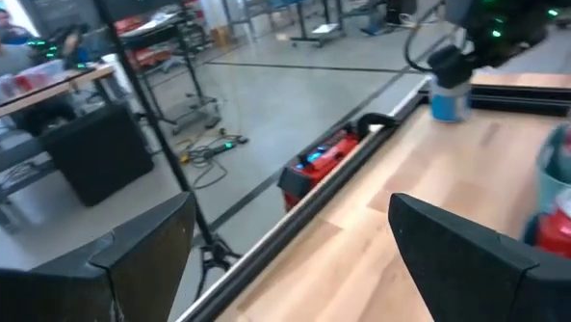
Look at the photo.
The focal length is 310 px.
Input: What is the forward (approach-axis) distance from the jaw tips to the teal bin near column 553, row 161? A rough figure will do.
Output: 0.25 meters
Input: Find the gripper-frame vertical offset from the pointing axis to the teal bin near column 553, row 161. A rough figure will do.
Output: Down 0.08 meters
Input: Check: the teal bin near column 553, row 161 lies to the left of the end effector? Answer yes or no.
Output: No
